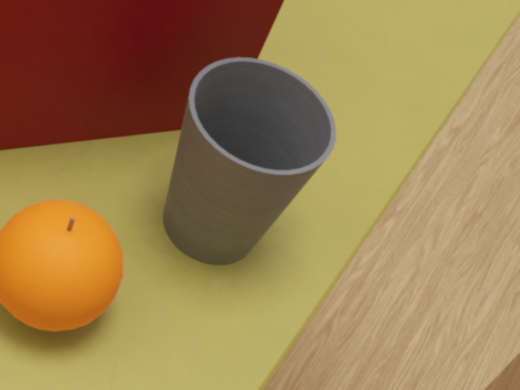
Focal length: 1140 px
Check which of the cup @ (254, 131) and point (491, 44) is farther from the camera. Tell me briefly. Farther: point (491, 44)
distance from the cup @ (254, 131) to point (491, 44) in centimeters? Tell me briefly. It comes to 30.7 cm.
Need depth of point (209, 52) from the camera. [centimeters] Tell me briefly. I'd estimate 68.4 cm.
